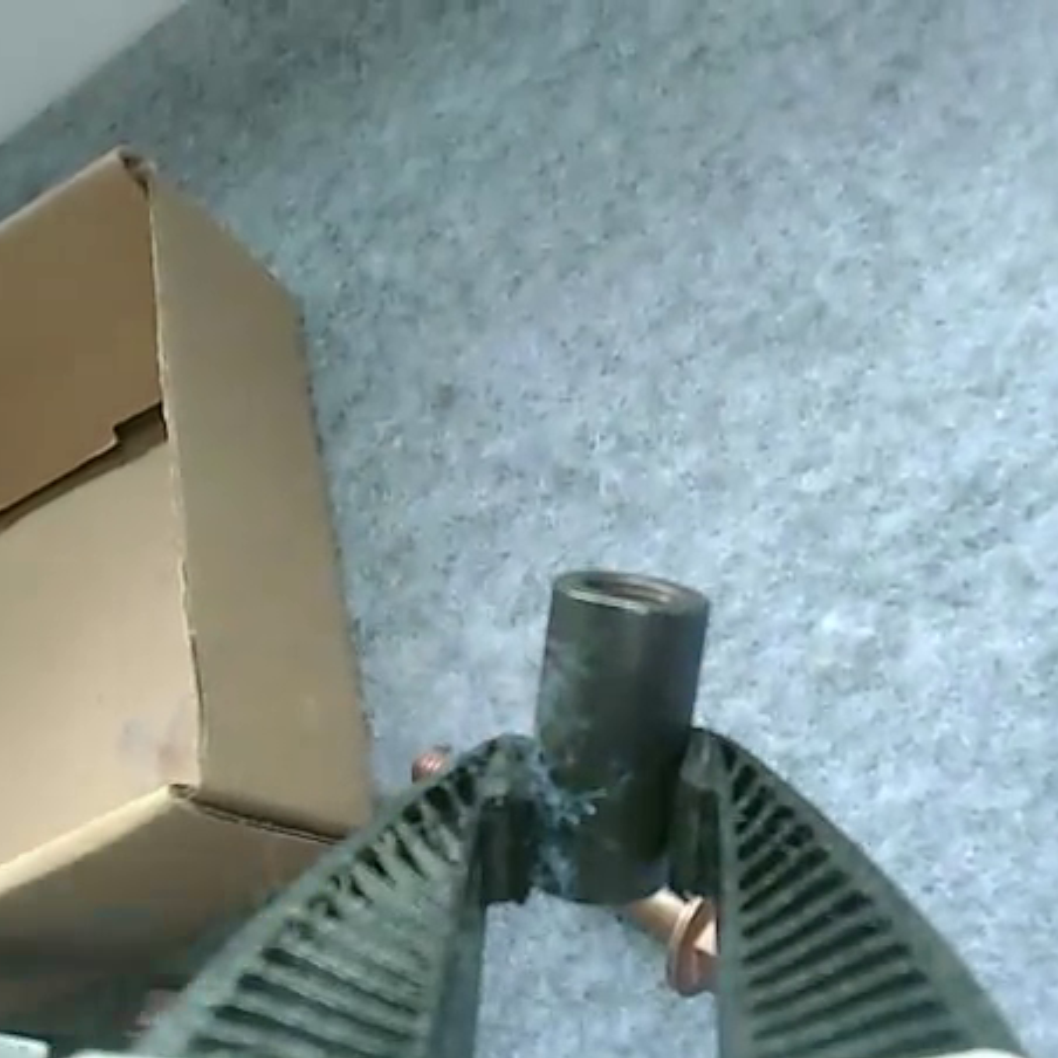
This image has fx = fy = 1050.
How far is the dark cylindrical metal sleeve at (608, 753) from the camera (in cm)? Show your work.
Real size: about 3.5 cm
Edge pixels: (587, 902), (633, 578)
Apparent size = sqrt((633 - 587)^2 + (902 - 578)^2) = 327 px
Distance from the camera = focal length * real size / apparent size = 1050 * 3.5 / 327 = 11.2 cm
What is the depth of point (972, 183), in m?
0.202
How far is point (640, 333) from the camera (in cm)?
22.1
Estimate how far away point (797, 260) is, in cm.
21.2
